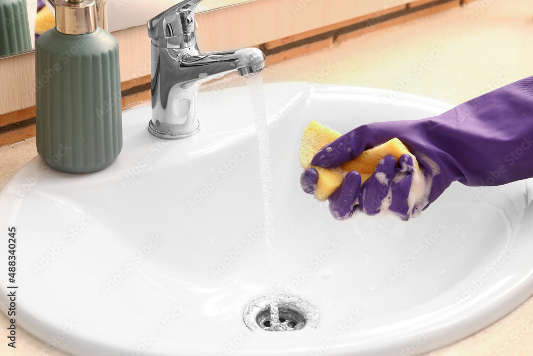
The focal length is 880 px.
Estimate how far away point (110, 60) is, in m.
0.713
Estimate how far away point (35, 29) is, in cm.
78.2
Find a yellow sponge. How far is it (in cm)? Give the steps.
Position in the image: (337, 174)
Edge pixels: (299, 158), (409, 152)
Span in the image = √((409 - 299)² + (158 - 152)²) = 110 px
Physical span ≈ 9.3 cm
Distance from the camera = focal length · physical span / span in the image = 880 · 9.3 / 110 = 74.4 cm
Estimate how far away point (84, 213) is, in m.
0.741
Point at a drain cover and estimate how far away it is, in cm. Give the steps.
Position in the image: (287, 314)
Edge pixels: (243, 314), (317, 314)
Span in the image = 317 - 243 = 74 px
Physical span ≈ 6.6 cm
Distance from the camera = focal length · physical span / span in the image = 880 · 6.6 / 74 = 78.5 cm
